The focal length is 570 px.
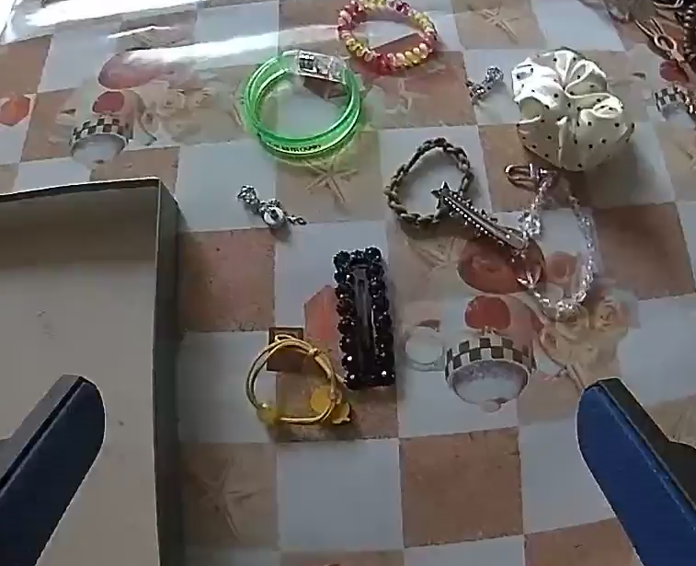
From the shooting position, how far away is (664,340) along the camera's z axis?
12.11 inches

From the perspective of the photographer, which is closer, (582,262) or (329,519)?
(329,519)

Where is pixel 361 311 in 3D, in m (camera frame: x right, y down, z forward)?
(0.008, 0.016, 0.317)

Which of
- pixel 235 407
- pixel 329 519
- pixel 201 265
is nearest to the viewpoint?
pixel 329 519

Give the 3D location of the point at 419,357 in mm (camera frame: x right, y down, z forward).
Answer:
(40, 42, 314)

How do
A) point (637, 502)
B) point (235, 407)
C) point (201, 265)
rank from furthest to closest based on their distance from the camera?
point (201, 265), point (235, 407), point (637, 502)

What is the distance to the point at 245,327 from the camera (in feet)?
1.062

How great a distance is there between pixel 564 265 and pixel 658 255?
0.068 m

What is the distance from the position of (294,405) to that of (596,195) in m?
0.226

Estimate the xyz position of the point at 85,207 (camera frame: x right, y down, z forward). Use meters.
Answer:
(-0.168, -0.045, 0.334)

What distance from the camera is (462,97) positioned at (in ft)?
1.192

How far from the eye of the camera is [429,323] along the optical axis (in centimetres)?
32.0

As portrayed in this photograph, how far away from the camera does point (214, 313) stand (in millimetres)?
327

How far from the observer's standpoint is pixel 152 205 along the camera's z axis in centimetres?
33.4

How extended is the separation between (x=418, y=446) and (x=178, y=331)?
5.97 inches

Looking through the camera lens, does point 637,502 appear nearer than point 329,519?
Yes

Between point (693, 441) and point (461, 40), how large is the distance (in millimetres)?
315

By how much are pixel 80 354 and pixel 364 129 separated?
23.0cm

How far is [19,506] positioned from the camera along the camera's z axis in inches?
3.15

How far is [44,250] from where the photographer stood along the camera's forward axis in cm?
33.7

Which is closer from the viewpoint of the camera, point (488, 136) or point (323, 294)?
point (323, 294)

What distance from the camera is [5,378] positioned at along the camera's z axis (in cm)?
31.1

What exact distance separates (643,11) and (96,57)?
44.7cm
